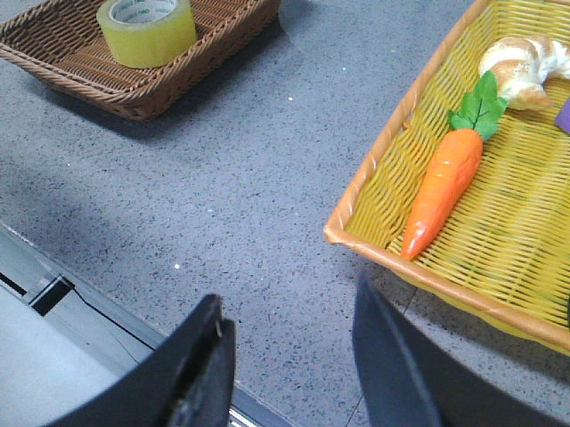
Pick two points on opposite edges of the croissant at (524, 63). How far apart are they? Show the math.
Real size ≈ 7.4 cm
Edge pixels: (524, 37), (524, 109)
Apparent size = 109 - 37 = 72 px
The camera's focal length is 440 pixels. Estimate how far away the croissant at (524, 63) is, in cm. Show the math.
Depth = focal length * real size / apparent size = 440 * 7.4 / 72 = 45.2 cm
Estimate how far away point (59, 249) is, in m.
0.385
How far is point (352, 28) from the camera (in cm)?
59.6
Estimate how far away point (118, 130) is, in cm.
48.6
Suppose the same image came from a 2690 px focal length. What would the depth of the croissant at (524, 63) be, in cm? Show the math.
Depth = focal length * real size / apparent size = 2690 * 7.4 / 72 = 276.5 cm
